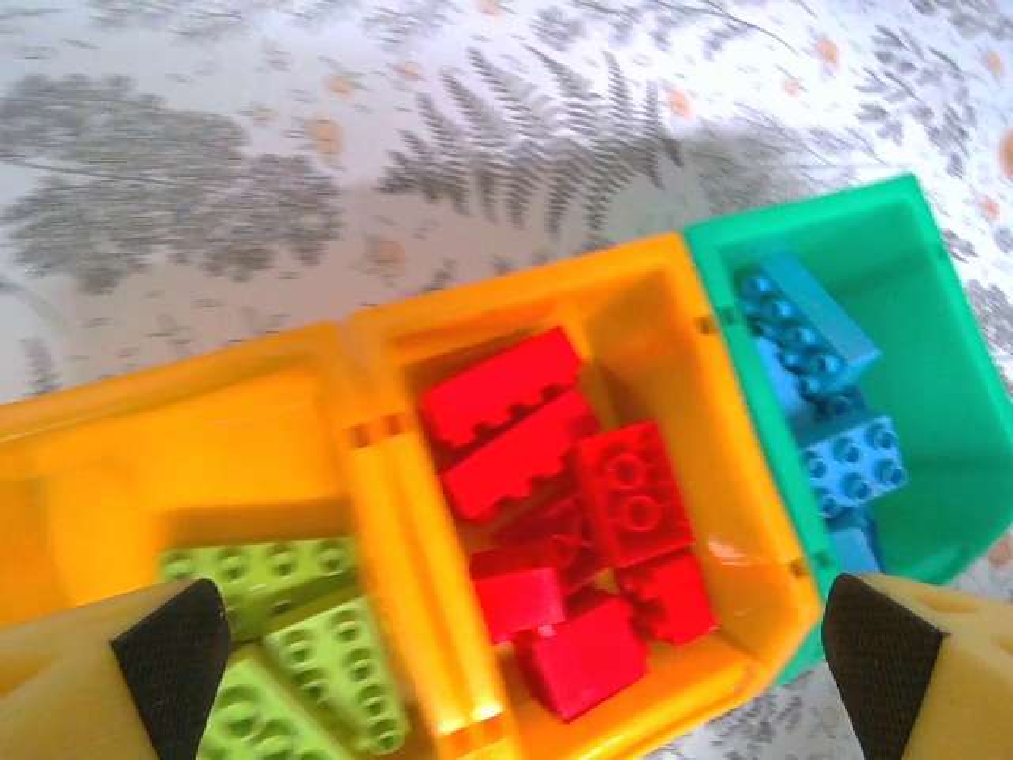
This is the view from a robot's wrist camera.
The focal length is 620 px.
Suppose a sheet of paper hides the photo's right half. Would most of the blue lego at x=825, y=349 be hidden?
yes
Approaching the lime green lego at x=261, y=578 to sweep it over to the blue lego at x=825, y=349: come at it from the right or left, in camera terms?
left
